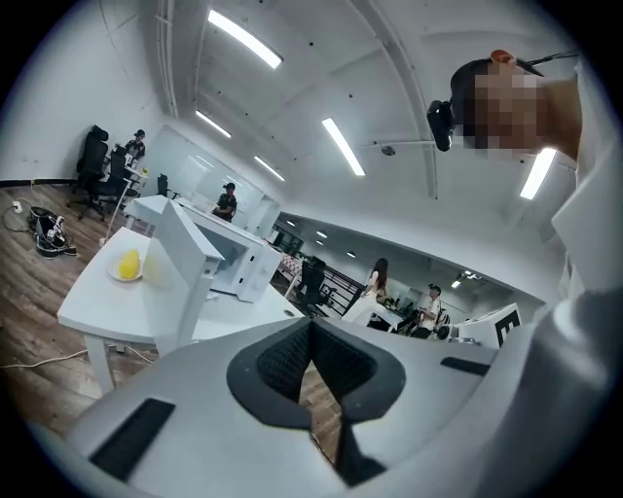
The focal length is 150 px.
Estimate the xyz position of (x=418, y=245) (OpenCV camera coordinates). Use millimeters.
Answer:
(2206, -21, 2658)

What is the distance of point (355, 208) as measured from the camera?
3727 mm

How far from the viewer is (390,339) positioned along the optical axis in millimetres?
66

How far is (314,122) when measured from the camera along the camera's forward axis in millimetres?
2643

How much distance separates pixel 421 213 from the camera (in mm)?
2668

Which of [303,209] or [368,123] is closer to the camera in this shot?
[368,123]

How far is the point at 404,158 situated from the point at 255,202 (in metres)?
5.03

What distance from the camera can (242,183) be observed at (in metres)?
4.88

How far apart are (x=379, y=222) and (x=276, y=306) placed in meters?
3.25

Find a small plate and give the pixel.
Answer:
[116, 271]

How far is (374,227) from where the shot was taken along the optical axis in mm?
3342

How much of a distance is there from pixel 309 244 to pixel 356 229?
7.152 feet

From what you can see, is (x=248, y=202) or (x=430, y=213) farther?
(x=248, y=202)

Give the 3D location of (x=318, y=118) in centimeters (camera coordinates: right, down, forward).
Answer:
(15.5, -269.3, 249.7)

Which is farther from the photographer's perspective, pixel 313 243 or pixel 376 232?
pixel 313 243

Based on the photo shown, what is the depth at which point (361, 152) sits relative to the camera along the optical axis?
2.77m

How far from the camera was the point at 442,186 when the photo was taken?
87.09 inches

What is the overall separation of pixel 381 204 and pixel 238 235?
11.589ft
